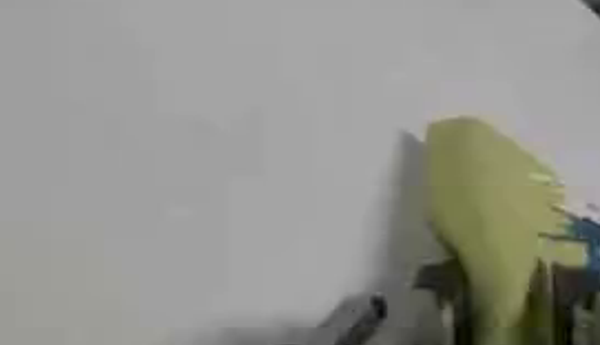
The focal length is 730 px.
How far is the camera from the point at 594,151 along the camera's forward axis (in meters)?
0.34

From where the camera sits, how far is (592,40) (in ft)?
1.46

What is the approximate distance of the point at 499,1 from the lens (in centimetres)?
36.6

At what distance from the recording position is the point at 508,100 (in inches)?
11.91

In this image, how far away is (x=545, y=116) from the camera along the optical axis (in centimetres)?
32.2

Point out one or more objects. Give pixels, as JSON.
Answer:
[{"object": "fabric", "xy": [497, 233]}]
